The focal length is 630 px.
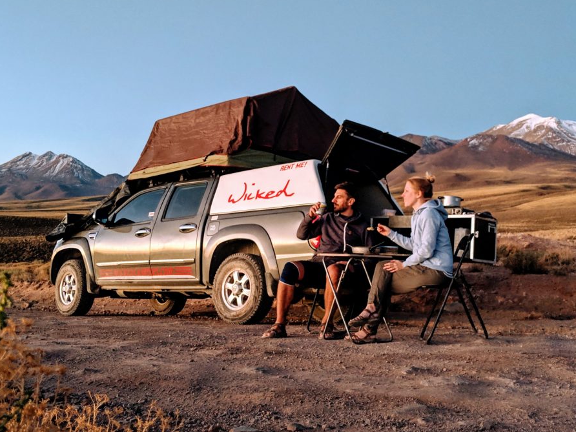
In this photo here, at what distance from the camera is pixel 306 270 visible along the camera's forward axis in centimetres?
624

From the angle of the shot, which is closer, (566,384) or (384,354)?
(566,384)

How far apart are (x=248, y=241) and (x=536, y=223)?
174 ft

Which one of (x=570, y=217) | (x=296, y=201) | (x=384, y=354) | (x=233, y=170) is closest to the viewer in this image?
(x=384, y=354)

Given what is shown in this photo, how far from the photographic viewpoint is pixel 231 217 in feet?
23.9

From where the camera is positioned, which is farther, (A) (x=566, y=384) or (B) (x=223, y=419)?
(A) (x=566, y=384)

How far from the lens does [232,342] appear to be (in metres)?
5.53

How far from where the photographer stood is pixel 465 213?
6.60 metres

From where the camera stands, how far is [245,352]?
16.4 ft

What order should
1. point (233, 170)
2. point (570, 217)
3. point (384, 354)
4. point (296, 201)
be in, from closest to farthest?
1. point (384, 354)
2. point (296, 201)
3. point (233, 170)
4. point (570, 217)

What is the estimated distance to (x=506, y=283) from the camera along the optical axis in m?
11.2

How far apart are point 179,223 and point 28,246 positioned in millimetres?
26162

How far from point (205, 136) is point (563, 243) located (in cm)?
1519

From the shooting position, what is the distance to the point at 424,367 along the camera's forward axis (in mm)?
4492

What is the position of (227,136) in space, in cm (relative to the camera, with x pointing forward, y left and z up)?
(825, 79, 104)

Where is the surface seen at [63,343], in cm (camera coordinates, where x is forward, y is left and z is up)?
(548, 194, -111)

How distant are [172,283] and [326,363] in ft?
12.0

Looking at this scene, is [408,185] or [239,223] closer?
[408,185]

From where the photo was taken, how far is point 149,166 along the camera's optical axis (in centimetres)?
946

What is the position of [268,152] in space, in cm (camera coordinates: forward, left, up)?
(846, 26, 85)

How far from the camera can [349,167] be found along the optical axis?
7030mm

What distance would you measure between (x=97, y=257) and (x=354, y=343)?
4.55 meters

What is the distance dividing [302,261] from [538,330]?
9.77 ft
